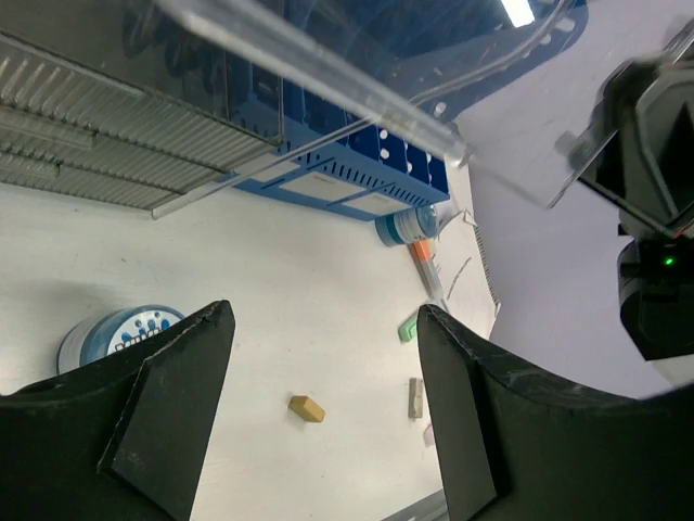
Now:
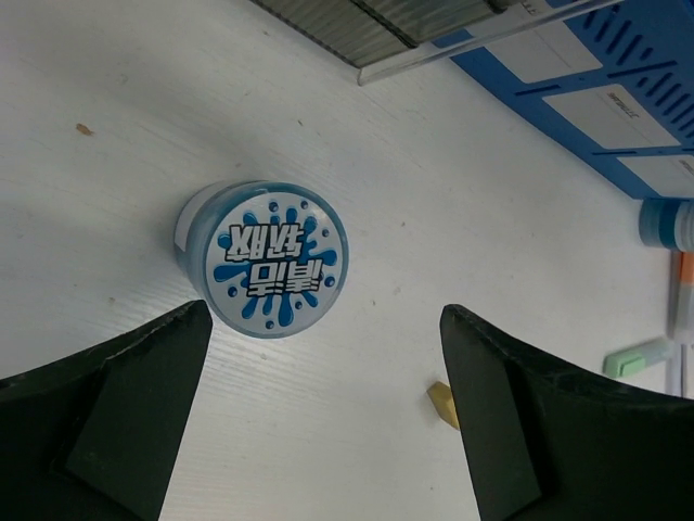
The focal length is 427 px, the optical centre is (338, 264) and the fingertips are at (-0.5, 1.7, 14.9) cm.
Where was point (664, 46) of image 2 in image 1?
[323, 152]
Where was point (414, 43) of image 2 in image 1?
[184, 192]
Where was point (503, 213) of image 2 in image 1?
[288, 264]
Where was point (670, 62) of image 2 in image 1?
[332, 158]
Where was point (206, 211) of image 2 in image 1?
[91, 344]
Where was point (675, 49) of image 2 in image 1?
[329, 152]
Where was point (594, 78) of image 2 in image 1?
[300, 171]
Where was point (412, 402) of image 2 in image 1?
[281, 419]
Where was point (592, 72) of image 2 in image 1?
[297, 169]
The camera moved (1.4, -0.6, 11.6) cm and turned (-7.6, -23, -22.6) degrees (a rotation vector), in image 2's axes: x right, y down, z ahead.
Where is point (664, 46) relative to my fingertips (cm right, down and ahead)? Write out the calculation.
Match in image 1: (323, 152)
Lens distortion: small
Without the rotation = (323, 152) rotated by (7.6, 23, 22.6) degrees = (566, 116)
Parallax in x = 566 - 664 = -98 px
Pixels from centre = 566 - 338 = 228 px
Depth = (focal length * move right - pixels from centre * move ahead) / parallax = (427 * 1.4 - 228 * 11.6) / (-98) = (597.8 - 2644.8) / (-98) = -2047 / (-98) = 20.9 cm
Right of the camera ~ 16.1 cm
Down from the camera ~ -10.9 cm
From the fingertips = (right, down, depth) - fingertips = (16.1, -10.9, 20.9) - (-0.5, 1.7, 14.9) = (16.6, -12.6, 6.0) cm
Would the fingertips close on that exact spot? no
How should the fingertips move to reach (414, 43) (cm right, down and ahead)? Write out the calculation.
Match in image 1: (184, 192)
Lens distortion: small
Without the rotation = (184, 192) rotated by (7.6, 23, 22.6) degrees = (405, 117)
Parallax in y = 117 - 43 = 74 px
Pixels from centre = 117 - 264 = -147 px
Depth = (focal length * move down - pixels from centre * move ahead) / parallax = (427 * (-0.6) - (-147) * 11.6) / 74 = (-256.2 - (-1705.2)) / 74 = 1449 / 74 = 19.6 cm
Right of the camera = (x - centre x) * depth / focal length = (414 - 338) * 19.6 / 427 = 3.5 cm
Down from the camera = (y - centre y) * depth / focal length = (43 - 264) * 19.6 / 427 = -10.1 cm
From the fingertips = (right, down, depth) - fingertips = (3.5, -10.1, 19.6) - (-0.5, 1.7, 14.9) = (4.0, -11.8, 4.7) cm
Would the fingertips close on that exact spot? no
